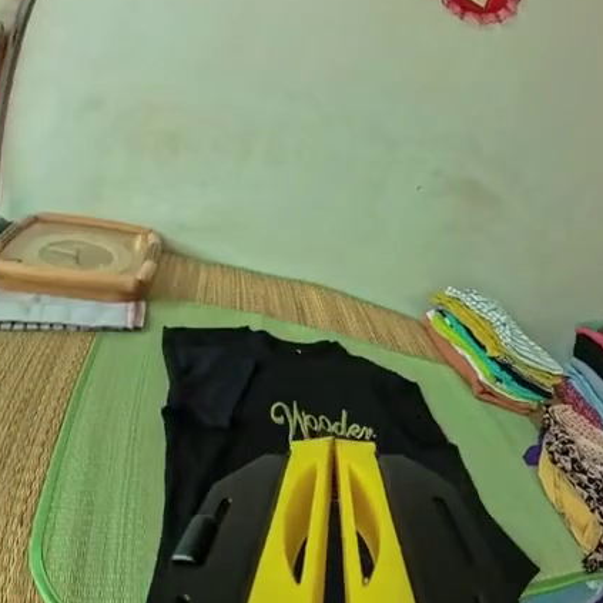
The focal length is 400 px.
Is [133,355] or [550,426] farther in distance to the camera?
[550,426]

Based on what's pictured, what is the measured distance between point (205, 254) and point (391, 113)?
0.821m

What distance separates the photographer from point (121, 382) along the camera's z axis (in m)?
0.788

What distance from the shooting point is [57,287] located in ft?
3.129

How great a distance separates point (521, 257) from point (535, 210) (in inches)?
9.27

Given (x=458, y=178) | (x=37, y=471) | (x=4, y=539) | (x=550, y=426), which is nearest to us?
(x=4, y=539)

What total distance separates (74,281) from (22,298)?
14.2cm

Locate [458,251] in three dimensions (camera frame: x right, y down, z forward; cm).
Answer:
(65.9, -24.6, 169.6)

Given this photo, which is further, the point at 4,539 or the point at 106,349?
the point at 106,349

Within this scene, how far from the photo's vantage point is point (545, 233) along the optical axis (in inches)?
68.45

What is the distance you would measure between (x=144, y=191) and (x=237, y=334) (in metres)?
0.651

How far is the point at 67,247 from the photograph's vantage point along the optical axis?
115.7 cm

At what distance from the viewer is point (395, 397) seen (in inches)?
43.31

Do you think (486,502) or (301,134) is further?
(301,134)

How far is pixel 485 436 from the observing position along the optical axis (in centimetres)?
111.3

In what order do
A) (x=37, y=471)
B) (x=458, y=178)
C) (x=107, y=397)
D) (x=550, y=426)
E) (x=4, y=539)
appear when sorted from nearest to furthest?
(x=4, y=539) < (x=37, y=471) < (x=107, y=397) < (x=550, y=426) < (x=458, y=178)

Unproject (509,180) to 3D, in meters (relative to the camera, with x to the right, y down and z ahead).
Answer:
(0.839, -0.570, 1.588)

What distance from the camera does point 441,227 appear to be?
163.3cm

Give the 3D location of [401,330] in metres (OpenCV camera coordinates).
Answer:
(0.398, 0.103, 1.597)

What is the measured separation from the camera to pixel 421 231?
5.337 feet

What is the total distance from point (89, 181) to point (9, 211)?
311 millimetres

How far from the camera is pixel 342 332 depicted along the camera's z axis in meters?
1.367

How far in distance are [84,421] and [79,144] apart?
0.985m
